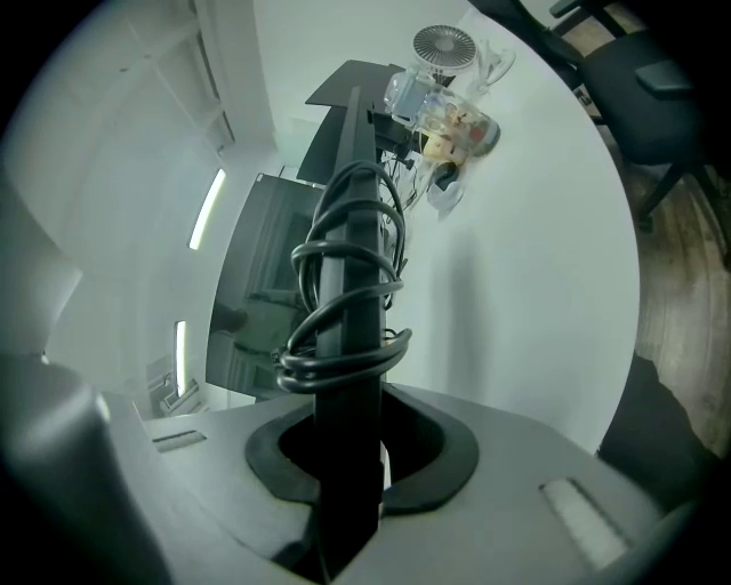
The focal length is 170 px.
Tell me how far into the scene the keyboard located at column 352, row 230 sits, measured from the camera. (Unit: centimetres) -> 8.4 cm
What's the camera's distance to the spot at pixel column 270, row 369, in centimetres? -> 41.1 cm
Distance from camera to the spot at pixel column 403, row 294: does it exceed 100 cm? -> No
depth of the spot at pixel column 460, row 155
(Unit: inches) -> 9.6 in
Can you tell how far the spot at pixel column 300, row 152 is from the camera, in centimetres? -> 239.6 cm
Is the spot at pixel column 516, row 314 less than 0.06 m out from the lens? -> No
